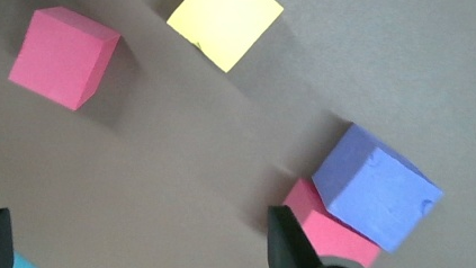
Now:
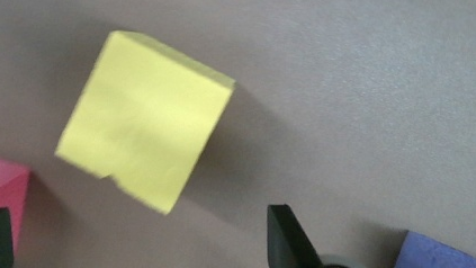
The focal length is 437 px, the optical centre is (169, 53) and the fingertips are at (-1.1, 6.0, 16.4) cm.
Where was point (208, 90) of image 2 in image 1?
[269, 5]
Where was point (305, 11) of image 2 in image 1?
out of view
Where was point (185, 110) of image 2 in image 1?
[251, 14]
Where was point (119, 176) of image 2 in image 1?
[202, 44]
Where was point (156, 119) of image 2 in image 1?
[233, 16]
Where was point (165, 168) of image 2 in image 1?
[231, 46]
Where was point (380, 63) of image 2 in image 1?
[368, 17]
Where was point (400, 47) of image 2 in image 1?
[382, 11]
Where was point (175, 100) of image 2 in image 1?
[247, 7]
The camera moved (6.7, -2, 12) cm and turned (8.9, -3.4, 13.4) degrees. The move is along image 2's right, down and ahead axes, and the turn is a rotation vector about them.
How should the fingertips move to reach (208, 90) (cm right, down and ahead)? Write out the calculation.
Same point in image 1: (269, 5)
Lens distortion: small
Corrected for the turn = (269, 5) rotated by (-8.9, 3.4, -13.4) degrees = (289, 47)
Shift in x = 289 - 208 = 81 px
Pixels from centre = 289 - 169 = 120 px
Depth = (focal length × move right - pixels from centre × move ahead) / shift = (437 × 6.7 - 120 × 12) / 81 = (2927.9 - 1440) / 81 = 1487.9 / 81 = 18.4 cm
Right of the camera = (x - centre x) × depth / focal length = (208 - 169) × 18.4 / 437 = 1.6 cm
Down from the camera = (y - centre y) × depth / focal length = (90 - 53) × 18.4 / 437 = 1.6 cm
Offset = (right, down, depth) - fingertips = (1.6, 1.6, 18.4) - (-1.1, 6.0, 16.4) = (2.7, -4.4, 2.0) cm
Would the fingertips close on that exact spot? no
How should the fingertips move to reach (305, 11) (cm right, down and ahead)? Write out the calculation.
Same point in image 1: out of view, so can't triangulate
Estimated depth ≈ 23.3 cm
Right of the camera = (x - centre x) × depth / focal length = (305 - 169) × 23.3 / 437 = 7.3 cm
Down from the camera = (y - centre y) × depth / focal length = (11 - 53) × 23.3 / 437 = -2.2 cm
Offset = (right, down, depth) - fingertips = (7.3, -2.2, 23.3) - (-1.1, 6.0, 16.4) = (8.4, -8.2, 6.9) cm
Would the fingertips close on that exact spot? no
